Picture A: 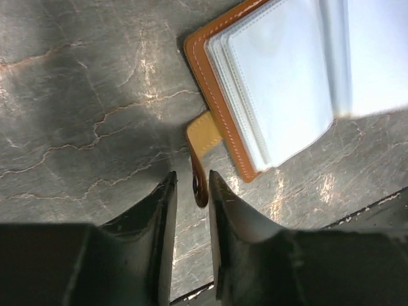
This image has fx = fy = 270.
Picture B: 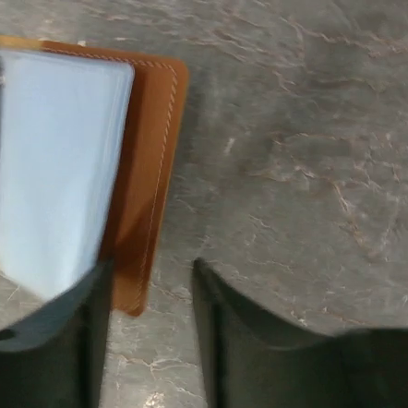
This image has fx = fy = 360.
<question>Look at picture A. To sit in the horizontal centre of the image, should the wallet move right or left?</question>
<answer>Left</answer>
